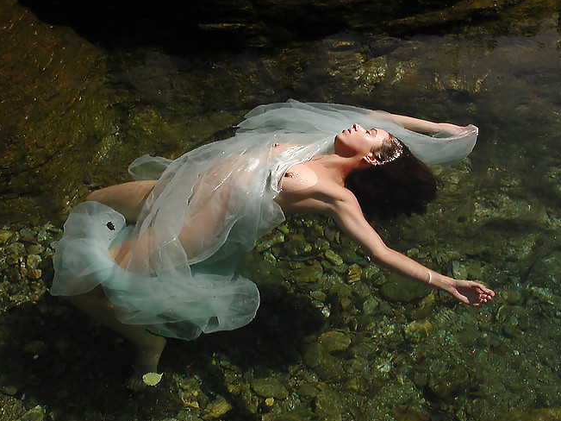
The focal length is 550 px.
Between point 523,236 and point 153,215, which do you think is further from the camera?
point 523,236

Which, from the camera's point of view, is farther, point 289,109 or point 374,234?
point 289,109

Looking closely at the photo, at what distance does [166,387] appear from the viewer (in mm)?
3771

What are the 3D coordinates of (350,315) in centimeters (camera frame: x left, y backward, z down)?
(-56, -444, 84)

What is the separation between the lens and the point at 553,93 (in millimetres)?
5001

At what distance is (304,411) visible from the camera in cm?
384

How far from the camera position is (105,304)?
3403 millimetres

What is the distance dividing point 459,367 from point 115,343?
2.58m

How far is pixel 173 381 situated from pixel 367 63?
3155 millimetres

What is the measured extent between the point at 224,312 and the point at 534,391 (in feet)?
8.23

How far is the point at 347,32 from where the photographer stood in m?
5.00

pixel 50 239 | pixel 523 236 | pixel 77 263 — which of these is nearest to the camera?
pixel 77 263

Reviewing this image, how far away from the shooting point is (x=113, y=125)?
4.54m

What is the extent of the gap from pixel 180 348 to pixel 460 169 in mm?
2886

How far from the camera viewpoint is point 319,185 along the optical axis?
340 cm

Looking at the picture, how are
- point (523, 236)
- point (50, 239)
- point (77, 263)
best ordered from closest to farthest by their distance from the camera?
point (77, 263)
point (50, 239)
point (523, 236)

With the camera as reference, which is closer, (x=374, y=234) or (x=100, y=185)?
(x=374, y=234)

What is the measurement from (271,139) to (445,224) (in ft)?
6.37

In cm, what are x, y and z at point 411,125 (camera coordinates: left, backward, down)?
(-103, -440, -67)

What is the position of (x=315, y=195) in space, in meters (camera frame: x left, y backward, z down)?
(-0.22, -3.41, -0.09)

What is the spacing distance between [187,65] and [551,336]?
12.3ft

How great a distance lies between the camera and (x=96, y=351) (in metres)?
3.75

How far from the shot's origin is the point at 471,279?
4646 mm
